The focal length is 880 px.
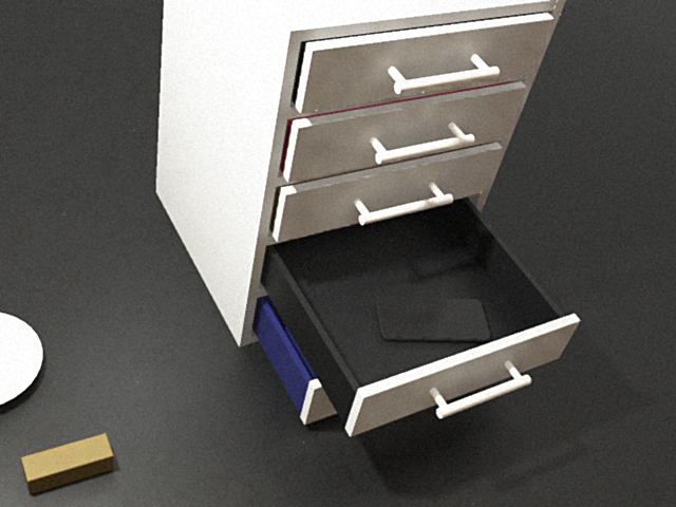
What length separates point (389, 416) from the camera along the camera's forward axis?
984mm

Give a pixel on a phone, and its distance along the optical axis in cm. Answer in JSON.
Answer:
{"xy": [432, 320], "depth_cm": 110.1}

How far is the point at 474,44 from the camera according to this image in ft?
3.105

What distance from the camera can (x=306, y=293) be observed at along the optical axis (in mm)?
1107

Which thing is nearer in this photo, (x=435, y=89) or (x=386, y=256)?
(x=435, y=89)

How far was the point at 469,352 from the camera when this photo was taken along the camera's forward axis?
0.987m

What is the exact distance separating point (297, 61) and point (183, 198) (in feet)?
1.405

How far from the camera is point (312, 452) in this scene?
3.535 feet

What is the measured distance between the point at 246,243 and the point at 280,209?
83mm

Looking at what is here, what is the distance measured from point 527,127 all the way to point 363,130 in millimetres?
767

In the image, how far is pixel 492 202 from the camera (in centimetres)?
147.3

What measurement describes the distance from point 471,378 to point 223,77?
0.448 metres

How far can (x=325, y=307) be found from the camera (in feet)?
3.596

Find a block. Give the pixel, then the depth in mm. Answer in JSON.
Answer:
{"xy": [68, 463], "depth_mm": 982}

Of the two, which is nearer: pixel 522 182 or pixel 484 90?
pixel 484 90

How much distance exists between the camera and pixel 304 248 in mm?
1161

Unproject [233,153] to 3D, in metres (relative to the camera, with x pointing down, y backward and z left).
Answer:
(-0.116, -1.027, 0.121)

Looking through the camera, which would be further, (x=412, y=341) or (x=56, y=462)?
(x=412, y=341)

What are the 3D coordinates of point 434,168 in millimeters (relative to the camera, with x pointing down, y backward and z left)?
(-104, -1072, -118)
